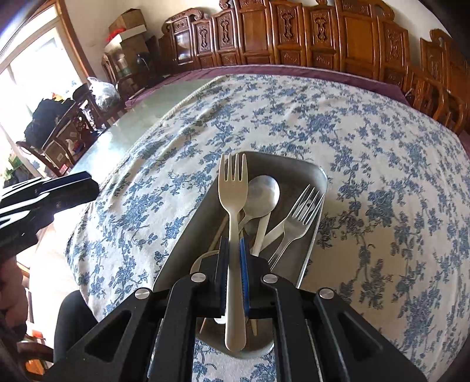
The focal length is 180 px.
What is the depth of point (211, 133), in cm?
36.5
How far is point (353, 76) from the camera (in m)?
0.700
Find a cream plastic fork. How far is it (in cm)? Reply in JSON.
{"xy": [234, 189], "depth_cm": 16.5}
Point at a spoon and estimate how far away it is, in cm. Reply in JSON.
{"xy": [263, 187], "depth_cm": 20.5}
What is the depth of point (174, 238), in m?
0.237
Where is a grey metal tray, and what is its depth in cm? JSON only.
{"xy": [293, 174], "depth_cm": 21.6}
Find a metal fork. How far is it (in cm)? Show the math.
Position in the image: (302, 214)
Opposite edges: (283, 222), (303, 235)
Apparent size = √((303 - 283)² + (235 - 222)²) = 24 px
True size ≈ 2.5 cm
Depth = focal length × true size / apparent size = 180 × 2.5 / 24 = 18.8 cm
